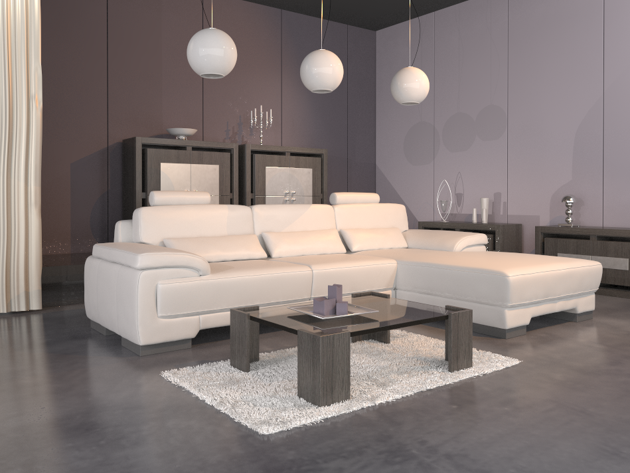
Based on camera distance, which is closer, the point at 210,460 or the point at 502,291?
the point at 210,460

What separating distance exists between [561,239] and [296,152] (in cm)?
285

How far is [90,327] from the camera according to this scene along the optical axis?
146 inches

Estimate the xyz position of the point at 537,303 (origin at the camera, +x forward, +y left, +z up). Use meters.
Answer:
(3.56, -1.33, -0.40)

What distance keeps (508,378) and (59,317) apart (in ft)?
9.57

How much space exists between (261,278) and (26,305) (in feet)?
6.30

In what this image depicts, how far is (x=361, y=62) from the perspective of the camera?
7.45 meters

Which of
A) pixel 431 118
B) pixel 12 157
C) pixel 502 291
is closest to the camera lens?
pixel 502 291

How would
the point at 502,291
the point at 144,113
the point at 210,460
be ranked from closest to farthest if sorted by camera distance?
1. the point at 210,460
2. the point at 502,291
3. the point at 144,113

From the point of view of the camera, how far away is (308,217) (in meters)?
4.39

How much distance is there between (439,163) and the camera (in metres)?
6.81

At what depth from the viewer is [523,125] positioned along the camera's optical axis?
5916 millimetres

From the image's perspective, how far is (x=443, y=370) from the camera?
2.75 meters

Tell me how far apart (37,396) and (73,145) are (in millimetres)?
3508

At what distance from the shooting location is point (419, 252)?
435 centimetres

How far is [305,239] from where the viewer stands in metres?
4.23

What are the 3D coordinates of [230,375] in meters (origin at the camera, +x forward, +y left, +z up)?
(2.67, 0.38, -0.62)

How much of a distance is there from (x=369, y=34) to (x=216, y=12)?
2220 millimetres

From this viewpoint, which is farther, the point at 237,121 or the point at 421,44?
the point at 421,44

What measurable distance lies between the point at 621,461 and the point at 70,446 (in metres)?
1.73

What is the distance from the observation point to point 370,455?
1.88 metres

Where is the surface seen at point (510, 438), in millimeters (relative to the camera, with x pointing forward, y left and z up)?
(2011, -654, -673)

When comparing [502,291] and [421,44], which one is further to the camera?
[421,44]
